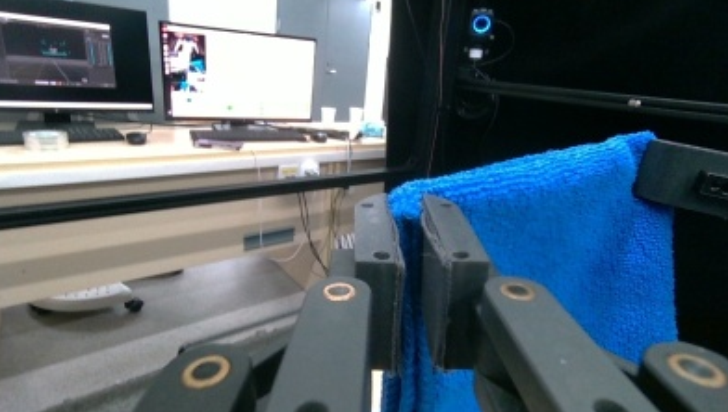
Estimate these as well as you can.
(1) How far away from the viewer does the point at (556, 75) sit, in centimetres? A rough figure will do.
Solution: roughly 121 cm
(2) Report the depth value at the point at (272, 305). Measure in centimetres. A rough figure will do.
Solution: roughly 181 cm
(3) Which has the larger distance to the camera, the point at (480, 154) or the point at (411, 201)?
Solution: the point at (480, 154)
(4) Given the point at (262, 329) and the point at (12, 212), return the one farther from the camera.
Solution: the point at (262, 329)
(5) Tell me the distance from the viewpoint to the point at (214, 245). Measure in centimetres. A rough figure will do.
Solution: roughly 147 cm
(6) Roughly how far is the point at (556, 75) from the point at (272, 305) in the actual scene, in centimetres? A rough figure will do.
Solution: roughly 143 cm
